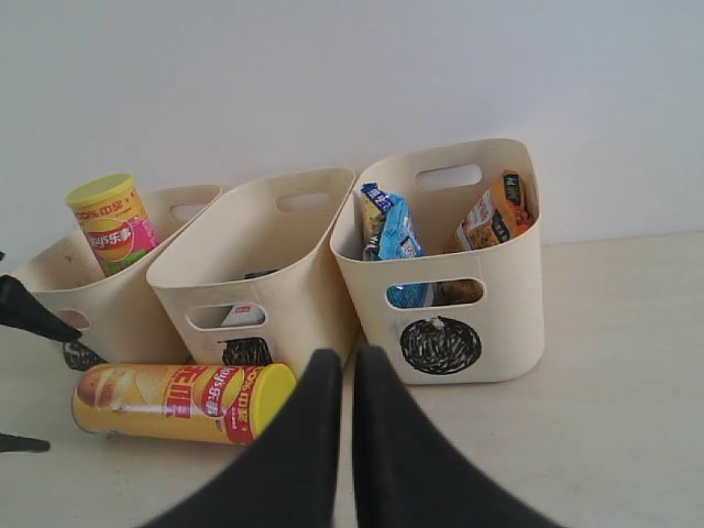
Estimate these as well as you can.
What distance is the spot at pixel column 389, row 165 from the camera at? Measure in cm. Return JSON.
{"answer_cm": 63.8}
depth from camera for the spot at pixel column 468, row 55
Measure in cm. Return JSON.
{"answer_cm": 57.1}
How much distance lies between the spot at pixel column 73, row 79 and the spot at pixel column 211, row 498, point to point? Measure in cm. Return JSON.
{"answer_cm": 76.2}
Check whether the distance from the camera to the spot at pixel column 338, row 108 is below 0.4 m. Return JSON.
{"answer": false}
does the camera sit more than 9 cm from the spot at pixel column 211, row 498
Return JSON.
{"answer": false}
